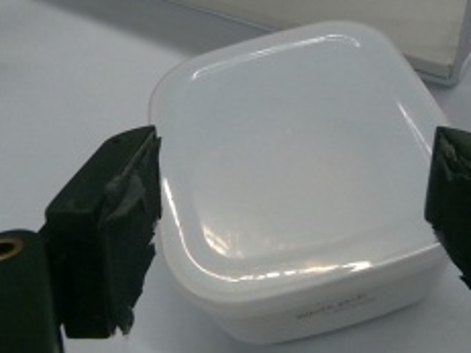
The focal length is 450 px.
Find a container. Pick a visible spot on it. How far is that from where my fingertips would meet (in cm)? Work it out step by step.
Where the fingertips would meet: at (291, 158), depth ≈ 11.2 cm
Container: at (296, 117), depth ≈ 18.0 cm
Ahead = object depth − fingertip depth = 18.0 − 11.2 = 6.8 cm
Right of the fingertips ≈ 0.8 cm
Down from the fingertips ≈ -1.3 cm
Straight-line distance = √(ahead² + right² + down²) = √(6.8² + 0.8² + (-1.3)²) = 7.0 cm
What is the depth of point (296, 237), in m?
0.147
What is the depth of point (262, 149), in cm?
17.2
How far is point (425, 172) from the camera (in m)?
0.154
